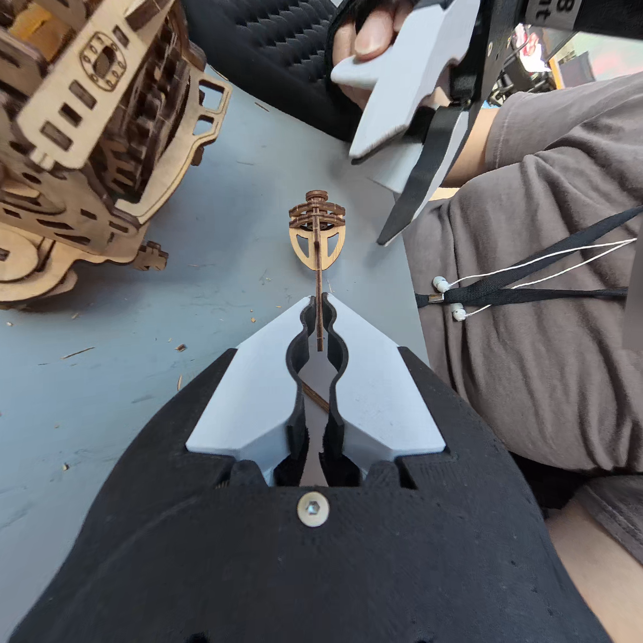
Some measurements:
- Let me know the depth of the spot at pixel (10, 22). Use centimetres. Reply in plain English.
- Along the camera's viewing axis, the spot at pixel (10, 22) is 6.4cm out.
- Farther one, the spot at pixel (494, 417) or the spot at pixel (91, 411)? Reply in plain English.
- Comparing how far the spot at pixel (494, 417) and the spot at pixel (91, 411) are from the camera, the farther is the spot at pixel (494, 417).
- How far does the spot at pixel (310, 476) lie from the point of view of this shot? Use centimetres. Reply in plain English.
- The depth of the spot at pixel (310, 476) is 15.9cm.
